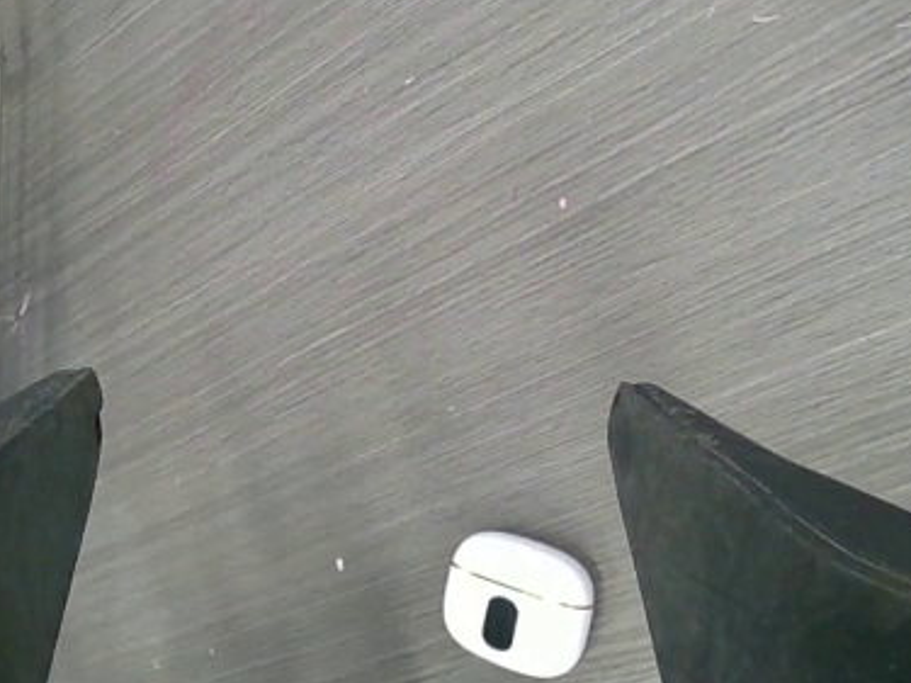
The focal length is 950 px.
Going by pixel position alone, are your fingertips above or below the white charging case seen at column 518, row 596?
Above
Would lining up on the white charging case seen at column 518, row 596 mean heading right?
Yep
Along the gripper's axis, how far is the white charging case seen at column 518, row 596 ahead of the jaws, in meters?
0.049
